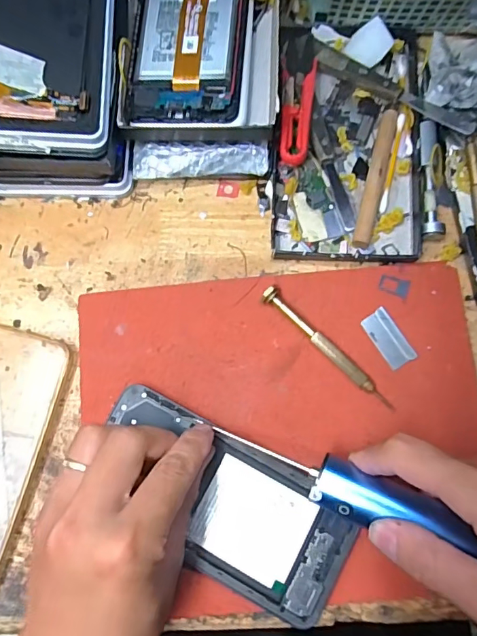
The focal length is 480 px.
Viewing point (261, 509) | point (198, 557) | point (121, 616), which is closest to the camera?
point (121, 616)

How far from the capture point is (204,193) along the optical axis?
33.9 cm

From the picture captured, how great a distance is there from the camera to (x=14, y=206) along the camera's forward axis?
339mm

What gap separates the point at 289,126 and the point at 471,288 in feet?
0.53

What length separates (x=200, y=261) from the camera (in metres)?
0.33

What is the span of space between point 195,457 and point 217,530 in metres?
0.13

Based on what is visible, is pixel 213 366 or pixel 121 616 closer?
pixel 121 616

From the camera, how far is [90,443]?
248 mm

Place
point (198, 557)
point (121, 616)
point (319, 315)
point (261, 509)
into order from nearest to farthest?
point (121, 616) < point (198, 557) < point (319, 315) < point (261, 509)

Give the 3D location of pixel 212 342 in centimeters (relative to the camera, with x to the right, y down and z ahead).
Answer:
(-1.7, 1.6, 31.6)

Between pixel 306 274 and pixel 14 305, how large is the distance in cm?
19.9

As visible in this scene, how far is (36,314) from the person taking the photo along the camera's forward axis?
0.33 metres

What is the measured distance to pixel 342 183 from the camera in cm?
32.6

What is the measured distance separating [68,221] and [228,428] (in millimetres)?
181

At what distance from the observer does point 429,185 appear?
322 millimetres

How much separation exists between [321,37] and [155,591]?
36.8 cm

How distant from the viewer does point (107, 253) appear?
0.33m

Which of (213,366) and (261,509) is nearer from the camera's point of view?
(213,366)

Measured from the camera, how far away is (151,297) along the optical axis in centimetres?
31.9

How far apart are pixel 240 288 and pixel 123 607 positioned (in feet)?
0.62

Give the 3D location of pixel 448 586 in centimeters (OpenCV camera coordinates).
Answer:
(9.4, 12.0, 21.4)

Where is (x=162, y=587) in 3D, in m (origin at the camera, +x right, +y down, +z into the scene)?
(-0.038, 0.132, 0.235)
